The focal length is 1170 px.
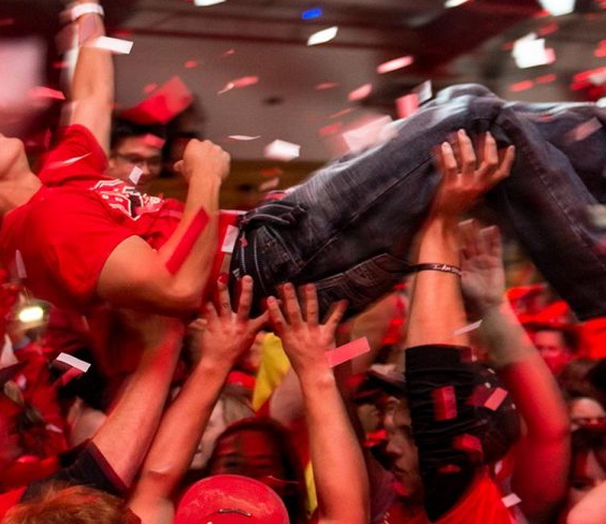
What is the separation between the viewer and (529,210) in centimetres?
219

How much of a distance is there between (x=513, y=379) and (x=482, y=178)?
404mm

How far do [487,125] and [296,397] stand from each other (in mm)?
784

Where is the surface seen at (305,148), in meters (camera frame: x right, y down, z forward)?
(0.02, -0.77, 7.95)

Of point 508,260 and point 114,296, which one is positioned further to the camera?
point 508,260

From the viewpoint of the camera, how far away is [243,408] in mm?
2835

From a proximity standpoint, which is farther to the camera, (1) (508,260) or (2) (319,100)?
(2) (319,100)

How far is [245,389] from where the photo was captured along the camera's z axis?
10.1 ft

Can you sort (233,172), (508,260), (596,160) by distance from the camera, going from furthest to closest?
(233,172)
(508,260)
(596,160)

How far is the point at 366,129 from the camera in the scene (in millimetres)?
2423

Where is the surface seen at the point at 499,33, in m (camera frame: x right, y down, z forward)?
(1.35, -1.58, 8.03)

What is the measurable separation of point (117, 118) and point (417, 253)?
1308 mm

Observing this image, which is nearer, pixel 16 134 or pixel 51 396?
pixel 51 396

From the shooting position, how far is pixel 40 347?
3364 mm

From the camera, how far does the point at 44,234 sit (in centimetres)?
216

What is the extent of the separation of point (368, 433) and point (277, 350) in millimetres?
361

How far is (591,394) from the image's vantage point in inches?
123

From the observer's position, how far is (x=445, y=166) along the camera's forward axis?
6.96ft

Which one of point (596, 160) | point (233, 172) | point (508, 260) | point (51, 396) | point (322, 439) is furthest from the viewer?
point (233, 172)

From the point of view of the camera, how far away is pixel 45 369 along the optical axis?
3.16 meters

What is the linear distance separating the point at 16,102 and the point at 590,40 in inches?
176

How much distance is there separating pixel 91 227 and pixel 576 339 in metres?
2.19

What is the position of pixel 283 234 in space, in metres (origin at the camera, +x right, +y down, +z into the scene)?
(-0.04, -0.05, 2.23)
